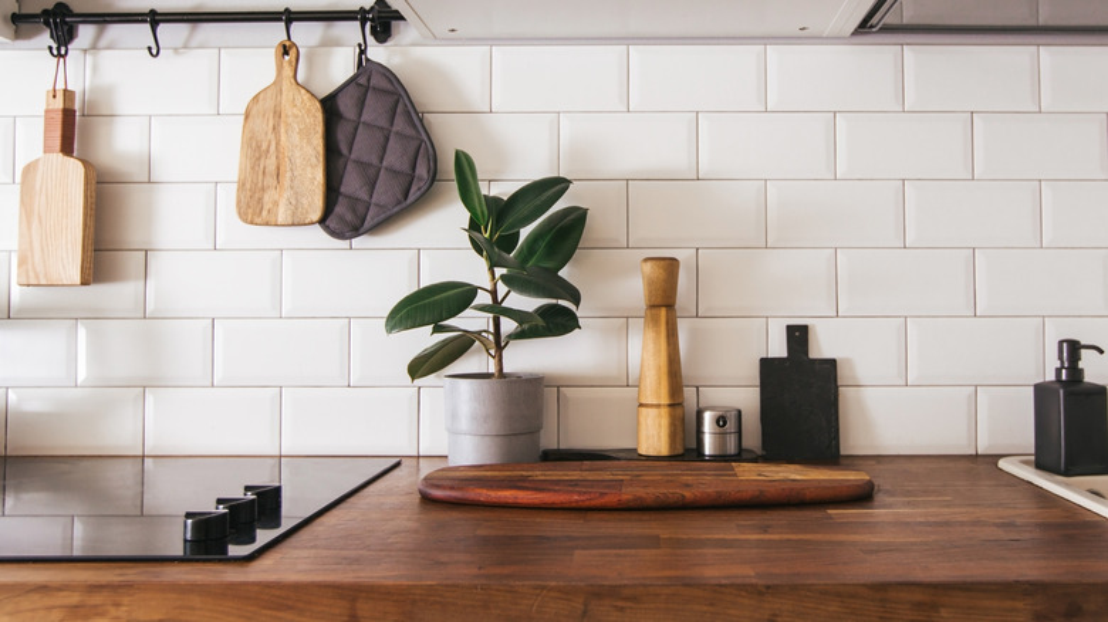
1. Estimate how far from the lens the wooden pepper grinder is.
around 1.28 m
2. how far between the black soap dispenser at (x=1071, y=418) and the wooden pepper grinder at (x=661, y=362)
around 0.51 m
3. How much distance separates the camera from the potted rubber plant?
around 1.16 m
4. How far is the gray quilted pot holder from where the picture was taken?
around 1.38 m
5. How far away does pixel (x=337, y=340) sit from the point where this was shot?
around 1.39 m
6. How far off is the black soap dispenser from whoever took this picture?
around 1.19 m
